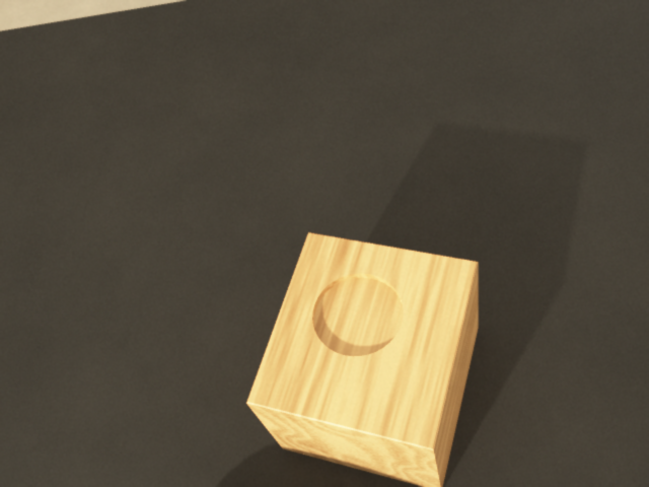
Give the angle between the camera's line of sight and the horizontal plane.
57 deg

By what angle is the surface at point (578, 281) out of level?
0 deg

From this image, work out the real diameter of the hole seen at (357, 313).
3 cm

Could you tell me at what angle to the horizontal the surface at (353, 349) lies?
0 deg

